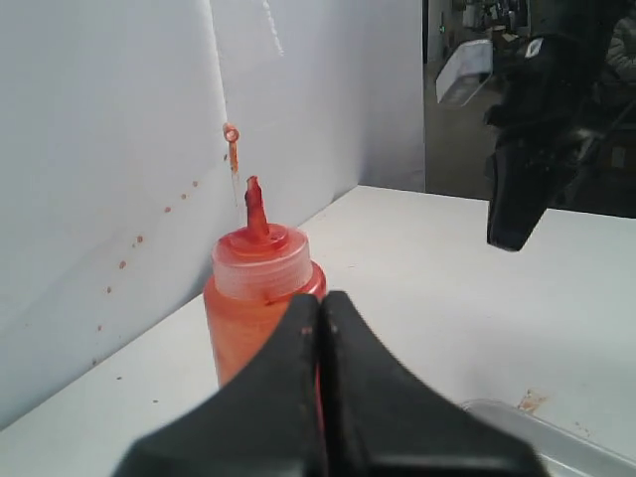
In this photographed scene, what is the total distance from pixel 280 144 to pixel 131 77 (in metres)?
0.254

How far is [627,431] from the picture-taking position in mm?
348

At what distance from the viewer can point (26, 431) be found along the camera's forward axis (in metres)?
0.384

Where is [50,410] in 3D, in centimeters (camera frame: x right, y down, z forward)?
(-21.8, 15.9, 40.4)

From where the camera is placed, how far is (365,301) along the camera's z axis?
20.80 inches

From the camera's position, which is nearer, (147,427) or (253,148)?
(147,427)

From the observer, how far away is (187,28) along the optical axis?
484 millimetres

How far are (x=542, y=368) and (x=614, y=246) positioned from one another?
0.279 m

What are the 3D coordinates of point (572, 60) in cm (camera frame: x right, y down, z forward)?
(15.4, -9.4, 29.7)

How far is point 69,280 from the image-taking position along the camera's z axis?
0.419m

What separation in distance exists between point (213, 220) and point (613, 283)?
44.7 cm

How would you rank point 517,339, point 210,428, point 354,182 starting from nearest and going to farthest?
point 210,428 < point 517,339 < point 354,182

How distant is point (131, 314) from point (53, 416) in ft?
0.373

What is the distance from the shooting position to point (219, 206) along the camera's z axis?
57.5 cm

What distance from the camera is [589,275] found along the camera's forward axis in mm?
547

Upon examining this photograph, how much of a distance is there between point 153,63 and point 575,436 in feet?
1.487

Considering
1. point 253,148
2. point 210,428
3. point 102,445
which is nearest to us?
point 210,428

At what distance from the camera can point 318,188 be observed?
765 millimetres

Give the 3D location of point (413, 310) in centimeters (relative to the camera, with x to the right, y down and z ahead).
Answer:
(10.1, 9.7, 50.6)

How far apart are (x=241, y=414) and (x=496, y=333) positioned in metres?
0.444

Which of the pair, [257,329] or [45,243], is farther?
[45,243]

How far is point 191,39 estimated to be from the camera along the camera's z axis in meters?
0.491

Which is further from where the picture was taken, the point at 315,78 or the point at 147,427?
the point at 315,78
